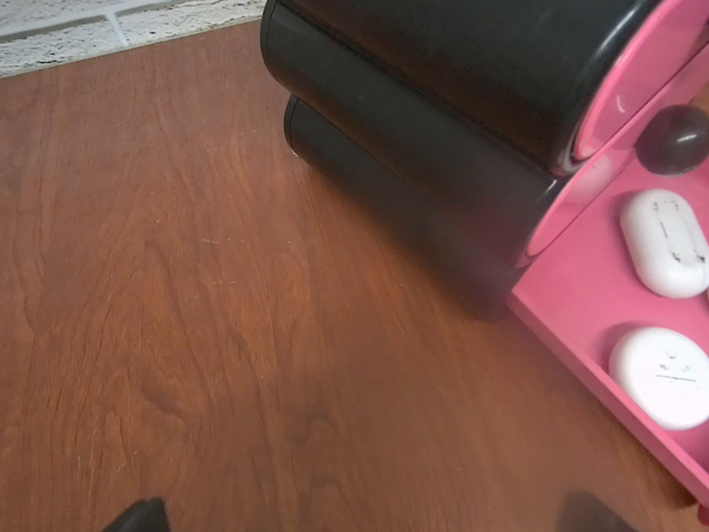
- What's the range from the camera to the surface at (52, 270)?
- Roughly 314 mm.
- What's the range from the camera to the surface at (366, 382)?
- Roughly 250 mm.
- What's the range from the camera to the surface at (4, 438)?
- Roughly 256 mm.
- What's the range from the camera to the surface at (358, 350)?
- Roughly 260 mm.
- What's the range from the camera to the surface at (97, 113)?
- Roughly 398 mm.
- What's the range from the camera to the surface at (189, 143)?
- Roughly 365 mm.
